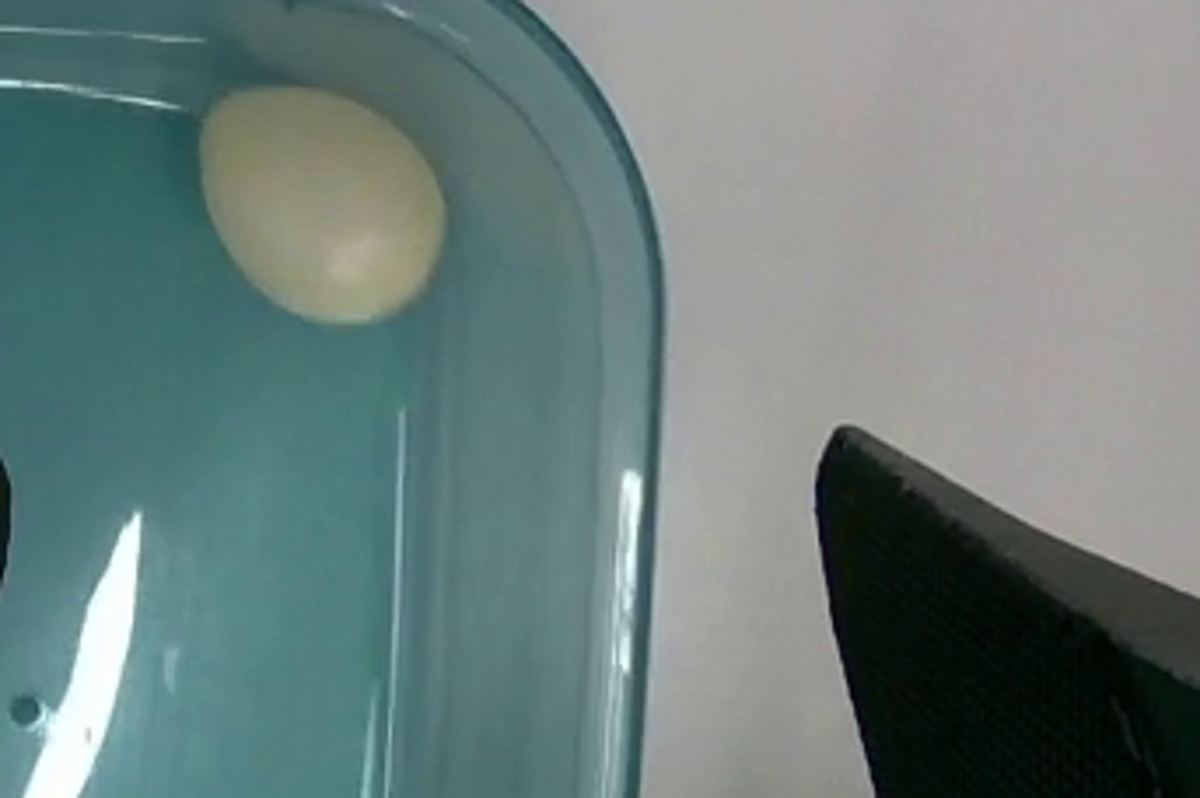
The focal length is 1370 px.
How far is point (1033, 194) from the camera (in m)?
0.385
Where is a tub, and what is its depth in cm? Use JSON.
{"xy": [638, 288], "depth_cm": 36.4}
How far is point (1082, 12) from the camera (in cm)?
38.3
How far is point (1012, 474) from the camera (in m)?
0.392
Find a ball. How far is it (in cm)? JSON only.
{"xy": [323, 201], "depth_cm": 30.8}
